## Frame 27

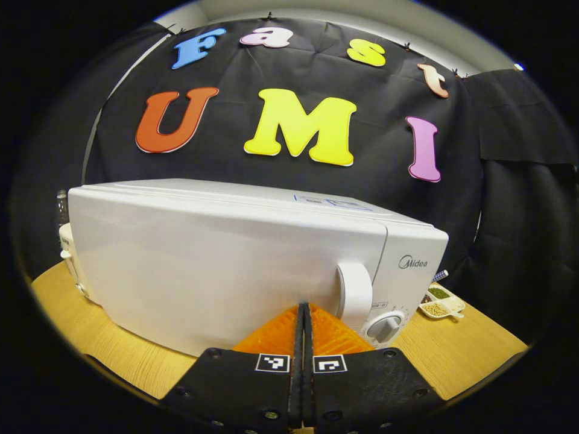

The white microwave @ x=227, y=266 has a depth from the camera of 126 millimetres.
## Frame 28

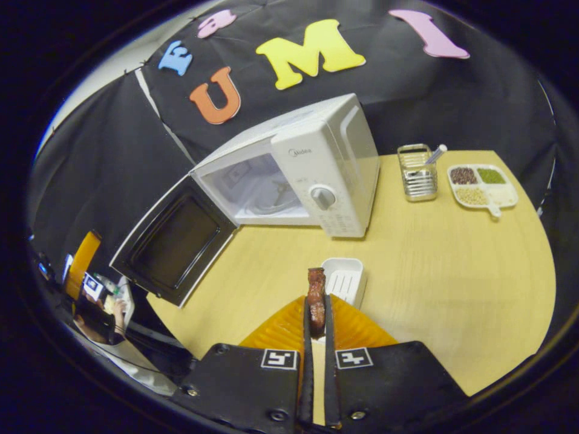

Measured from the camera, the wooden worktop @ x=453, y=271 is 212 millimetres away.
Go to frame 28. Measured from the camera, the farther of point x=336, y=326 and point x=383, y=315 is point x=383, y=315.
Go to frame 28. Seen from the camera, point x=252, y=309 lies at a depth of 345 millimetres.
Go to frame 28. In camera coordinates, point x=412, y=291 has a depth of 230 millimetres.
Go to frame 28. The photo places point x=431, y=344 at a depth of 148 millimetres.
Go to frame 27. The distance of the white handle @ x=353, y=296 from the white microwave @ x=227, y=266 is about 89 millimetres.
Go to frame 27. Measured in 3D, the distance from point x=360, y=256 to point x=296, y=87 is 667 millimetres.
